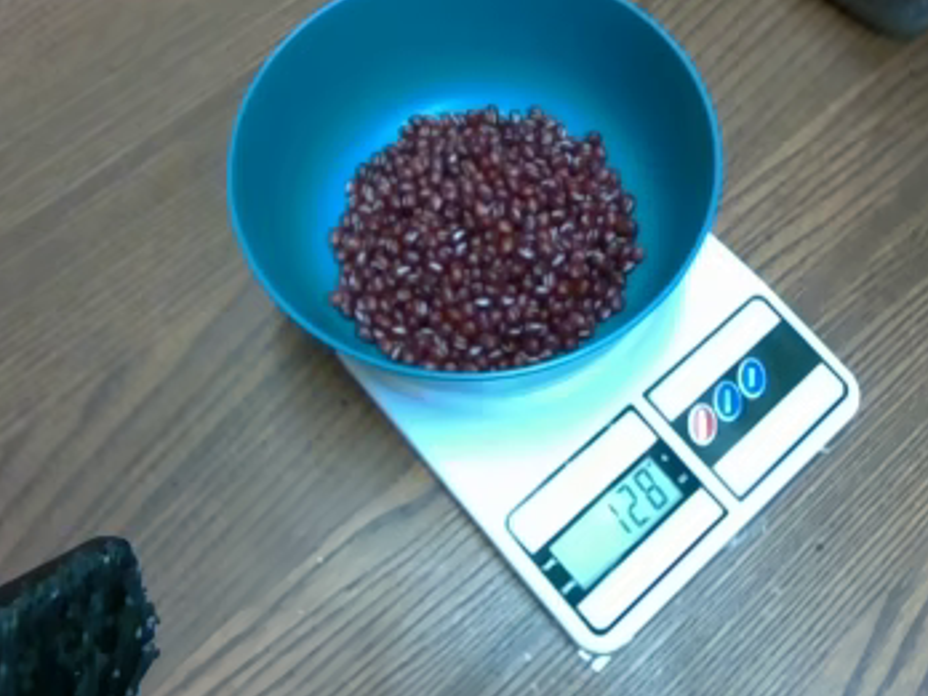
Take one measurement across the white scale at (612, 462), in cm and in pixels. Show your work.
Physical size ≈ 15.2 cm
Edge pixels: (470, 515), (753, 272)
Apparent size = √((753 - 470)² + (515 - 272)²) = 373 px
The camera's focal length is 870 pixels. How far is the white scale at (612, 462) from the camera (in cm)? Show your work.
Depth = focal length × physical size / apparent size = 870 × 15.2 / 373 = 35.5 cm
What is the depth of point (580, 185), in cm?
35.1
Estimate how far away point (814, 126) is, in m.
0.427
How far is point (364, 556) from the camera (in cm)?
33.4
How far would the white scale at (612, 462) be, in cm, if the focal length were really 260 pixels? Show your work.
Depth = focal length × physical size / apparent size = 260 × 15.2 / 373 = 10.6 cm
